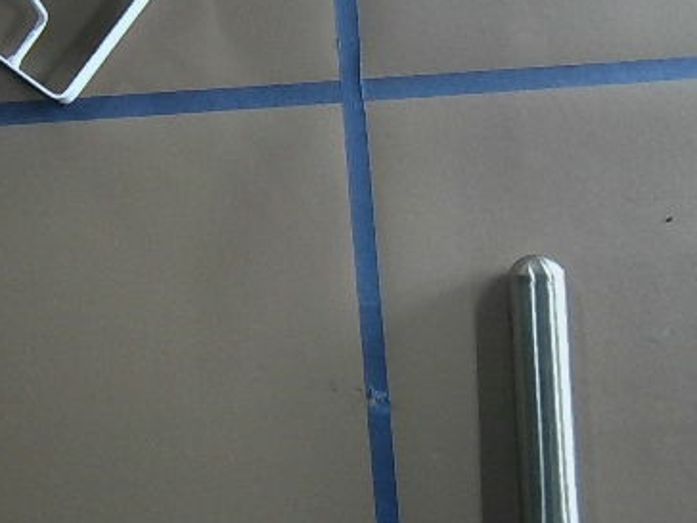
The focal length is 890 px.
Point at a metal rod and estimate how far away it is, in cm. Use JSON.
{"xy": [539, 278], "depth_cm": 37.1}
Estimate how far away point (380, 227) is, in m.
0.384
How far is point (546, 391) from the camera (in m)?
0.371
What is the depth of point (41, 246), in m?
0.374
